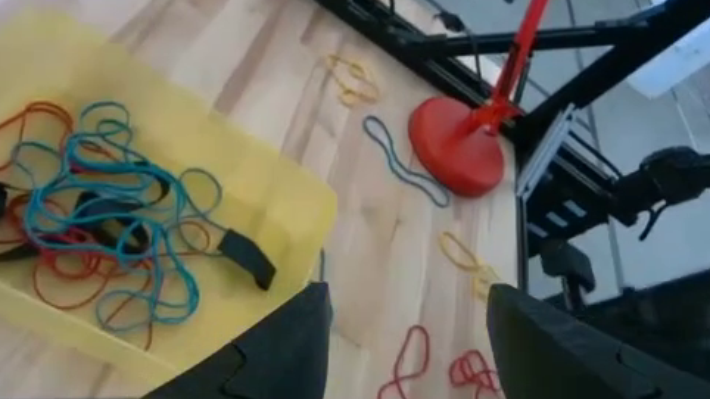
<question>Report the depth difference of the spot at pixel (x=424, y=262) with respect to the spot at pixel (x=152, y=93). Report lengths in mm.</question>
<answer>80 mm</answer>
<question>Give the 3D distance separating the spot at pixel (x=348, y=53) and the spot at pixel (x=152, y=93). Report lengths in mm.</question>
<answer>273 mm</answer>
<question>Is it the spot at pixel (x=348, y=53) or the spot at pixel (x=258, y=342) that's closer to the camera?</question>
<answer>The spot at pixel (x=258, y=342)</answer>
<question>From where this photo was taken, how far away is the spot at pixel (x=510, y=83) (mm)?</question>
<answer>588 mm</answer>
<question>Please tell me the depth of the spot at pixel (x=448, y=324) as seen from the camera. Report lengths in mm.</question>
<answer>480 mm</answer>
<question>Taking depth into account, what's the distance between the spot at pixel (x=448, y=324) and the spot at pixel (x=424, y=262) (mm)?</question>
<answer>69 mm</answer>
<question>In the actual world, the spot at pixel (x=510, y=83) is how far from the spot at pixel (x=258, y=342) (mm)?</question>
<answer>579 mm</answer>
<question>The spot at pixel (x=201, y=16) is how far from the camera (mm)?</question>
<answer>508 mm</answer>
